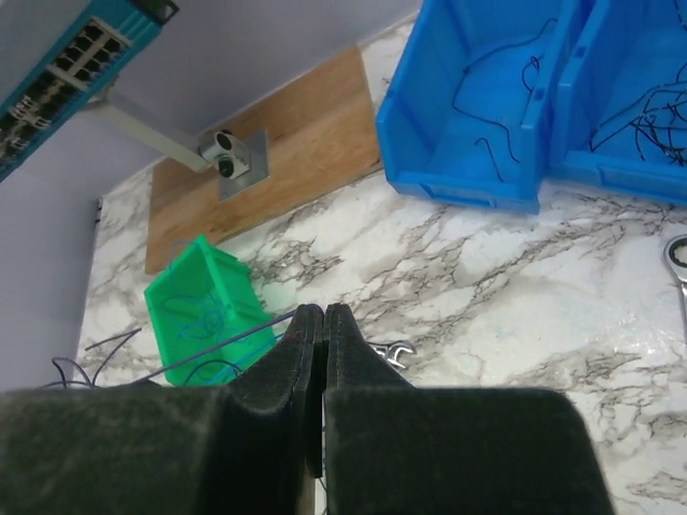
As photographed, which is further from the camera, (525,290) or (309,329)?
(525,290)

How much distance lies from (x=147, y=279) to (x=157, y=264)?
42mm

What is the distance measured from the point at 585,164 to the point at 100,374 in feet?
2.44

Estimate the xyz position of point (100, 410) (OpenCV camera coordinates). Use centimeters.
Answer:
(-1.9, 1.2, 3.3)

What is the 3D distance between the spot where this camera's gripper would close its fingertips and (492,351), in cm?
29.1

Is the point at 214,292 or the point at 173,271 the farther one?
the point at 214,292

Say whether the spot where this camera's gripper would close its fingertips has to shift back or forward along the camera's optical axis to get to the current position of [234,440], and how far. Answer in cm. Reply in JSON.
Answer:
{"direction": "back", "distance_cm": 10.7}

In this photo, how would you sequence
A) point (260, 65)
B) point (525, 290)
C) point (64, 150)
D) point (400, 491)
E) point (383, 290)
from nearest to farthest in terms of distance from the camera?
point (400, 491) → point (525, 290) → point (383, 290) → point (260, 65) → point (64, 150)

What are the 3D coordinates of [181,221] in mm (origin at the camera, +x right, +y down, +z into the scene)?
(-268, -62, 684)

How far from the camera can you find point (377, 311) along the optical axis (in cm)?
46.8

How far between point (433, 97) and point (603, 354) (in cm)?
30.7

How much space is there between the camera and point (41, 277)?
787mm

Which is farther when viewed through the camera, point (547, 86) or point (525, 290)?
point (525, 290)

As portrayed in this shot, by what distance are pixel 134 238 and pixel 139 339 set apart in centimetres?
20.2

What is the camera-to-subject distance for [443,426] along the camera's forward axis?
0.03 metres

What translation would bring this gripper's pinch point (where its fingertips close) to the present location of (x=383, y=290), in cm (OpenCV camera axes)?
(4.8, 1.4, 32.4)

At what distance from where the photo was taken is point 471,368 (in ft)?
1.31

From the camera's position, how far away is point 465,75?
503 mm

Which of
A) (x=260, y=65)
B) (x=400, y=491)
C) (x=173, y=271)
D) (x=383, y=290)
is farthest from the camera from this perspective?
(x=260, y=65)

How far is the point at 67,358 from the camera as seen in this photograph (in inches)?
30.62

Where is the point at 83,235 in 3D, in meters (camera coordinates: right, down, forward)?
(-0.556, -0.051, 0.882)

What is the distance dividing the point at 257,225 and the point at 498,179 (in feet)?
1.10

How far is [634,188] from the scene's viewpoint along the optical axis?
0.35 m

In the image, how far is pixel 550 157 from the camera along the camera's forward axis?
365mm

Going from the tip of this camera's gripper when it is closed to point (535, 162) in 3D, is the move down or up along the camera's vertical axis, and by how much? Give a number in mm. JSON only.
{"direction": "up", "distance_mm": 99}

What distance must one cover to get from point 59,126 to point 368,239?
0.33 meters

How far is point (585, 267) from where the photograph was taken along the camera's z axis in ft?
1.23
